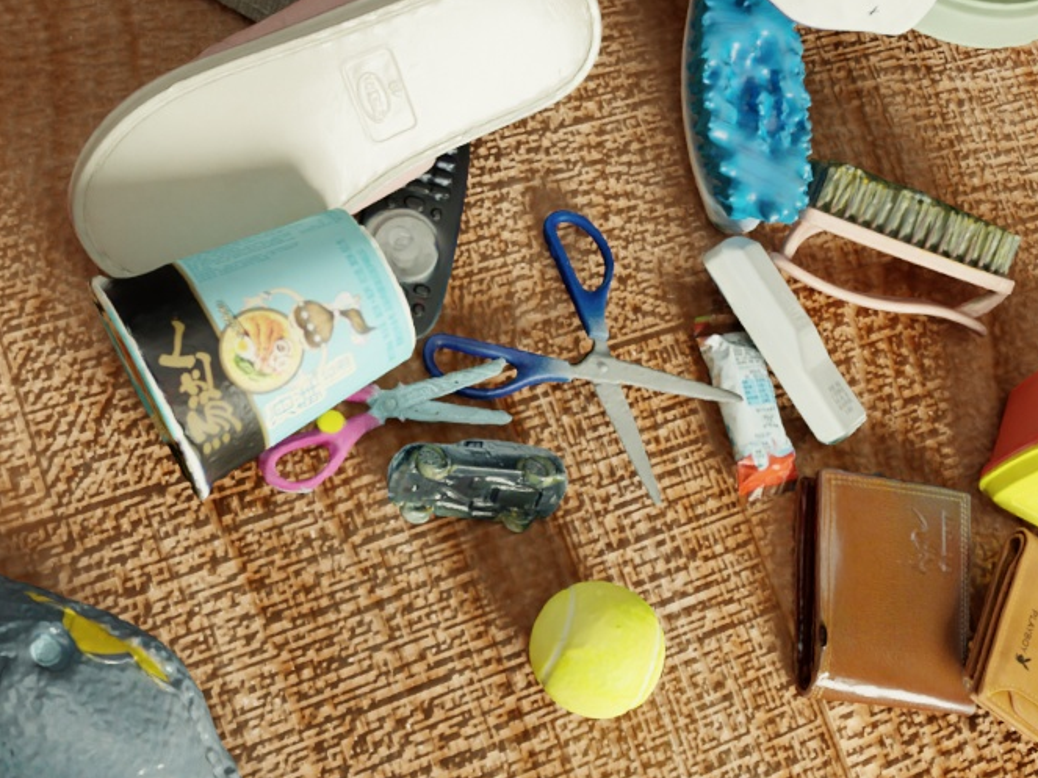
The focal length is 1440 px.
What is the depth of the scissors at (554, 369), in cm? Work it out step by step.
Edges: (547, 215), (738, 404)
Actual span parallel to the image plane ≈ 14.0 cm
Span in the image = √((738 − 547)² + (404 − 215)²) = 269 px
Distance = focal length × actual span / span in the image = 1440 × 14.0 / 269 = 74.9 cm
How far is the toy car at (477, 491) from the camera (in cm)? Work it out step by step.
Edges: (387, 476), (566, 491)
Actual span parallel to the image plane ≈ 8.9 cm
Span in the image = √((566 − 387)² + (491 − 476)²) = 180 px
Distance = focal length × actual span / span in the image = 1440 × 8.9 / 180 = 71.2 cm
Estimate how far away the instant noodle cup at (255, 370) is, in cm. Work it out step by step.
Edges: (134, 389), (379, 249)
Actual span parallel to the image plane ≈ 12.9 cm
Span in the image = √((379 − 134)² + (389 − 249)²) = 282 px
Distance = focal length × actual span / span in the image = 1440 × 12.9 / 282 = 65.9 cm
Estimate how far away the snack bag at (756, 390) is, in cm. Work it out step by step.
Edges: (720, 316), (769, 491)
Actual span parallel to the image plane ≈ 9.8 cm
Span in the image = √((769 − 720)² + (491 − 316)²) = 182 px
Distance = focal length × actual span / span in the image = 1440 × 9.8 / 182 = 77.5 cm
